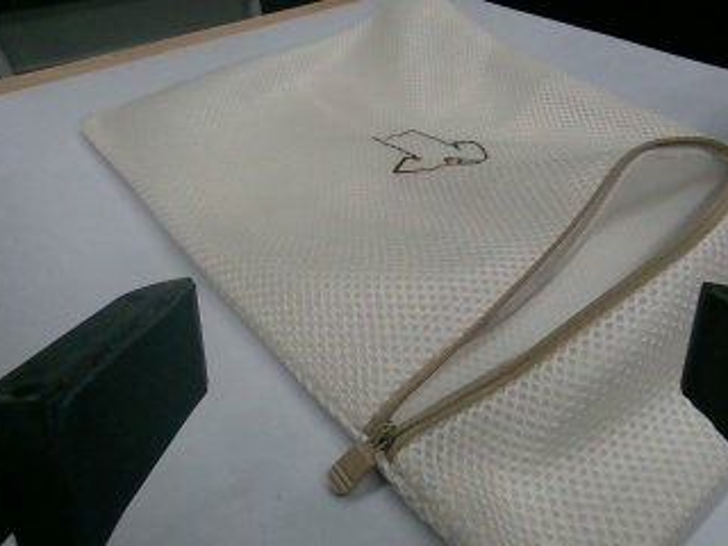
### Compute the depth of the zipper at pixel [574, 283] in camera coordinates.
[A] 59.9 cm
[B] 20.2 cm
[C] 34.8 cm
B

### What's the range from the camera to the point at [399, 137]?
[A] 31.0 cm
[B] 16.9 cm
A

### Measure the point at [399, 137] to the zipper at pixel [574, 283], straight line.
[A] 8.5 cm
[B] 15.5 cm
B

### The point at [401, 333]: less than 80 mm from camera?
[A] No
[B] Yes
A

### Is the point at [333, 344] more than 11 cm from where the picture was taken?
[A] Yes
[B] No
A

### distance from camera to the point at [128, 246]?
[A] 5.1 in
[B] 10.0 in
B

